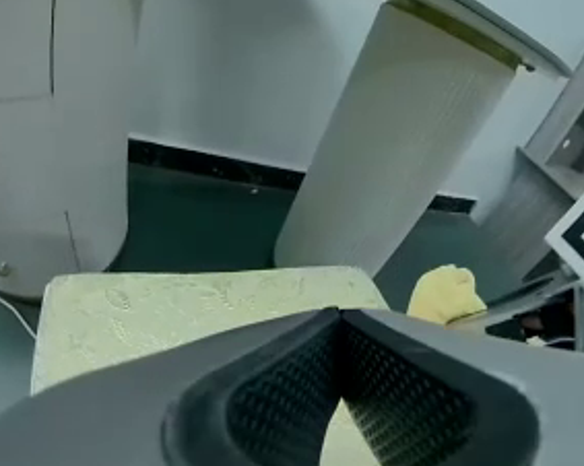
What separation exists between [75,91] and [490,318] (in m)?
0.528

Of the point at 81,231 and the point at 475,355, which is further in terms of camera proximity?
the point at 81,231

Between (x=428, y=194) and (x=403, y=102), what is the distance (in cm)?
21.1

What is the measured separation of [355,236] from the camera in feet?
2.138

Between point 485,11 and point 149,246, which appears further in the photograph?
point 149,246

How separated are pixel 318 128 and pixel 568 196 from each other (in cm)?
108.9

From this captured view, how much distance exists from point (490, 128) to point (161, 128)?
4.028ft

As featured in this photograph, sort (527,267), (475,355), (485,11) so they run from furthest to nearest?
(527,267)
(485,11)
(475,355)

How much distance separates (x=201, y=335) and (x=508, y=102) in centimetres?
130.2

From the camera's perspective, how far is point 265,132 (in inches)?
37.78

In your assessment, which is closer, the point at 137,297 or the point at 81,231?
the point at 137,297

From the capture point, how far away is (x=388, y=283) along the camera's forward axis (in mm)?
1021

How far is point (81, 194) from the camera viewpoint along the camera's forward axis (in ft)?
1.622

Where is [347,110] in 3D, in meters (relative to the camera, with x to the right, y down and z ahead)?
(0.103, -0.230, 0.546)

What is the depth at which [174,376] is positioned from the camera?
70 mm

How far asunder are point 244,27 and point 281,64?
148 millimetres

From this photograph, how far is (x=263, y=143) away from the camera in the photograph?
0.988m

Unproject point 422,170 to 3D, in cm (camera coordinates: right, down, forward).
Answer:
(23.2, -10.7, 51.6)

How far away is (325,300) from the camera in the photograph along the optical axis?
33.1 cm

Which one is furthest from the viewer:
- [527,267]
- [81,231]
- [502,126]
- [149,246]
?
[527,267]

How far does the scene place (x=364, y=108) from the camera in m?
0.504

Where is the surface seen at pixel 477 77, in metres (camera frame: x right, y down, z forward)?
(0.280, -0.227, 0.376)

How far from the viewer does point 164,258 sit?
80.5cm
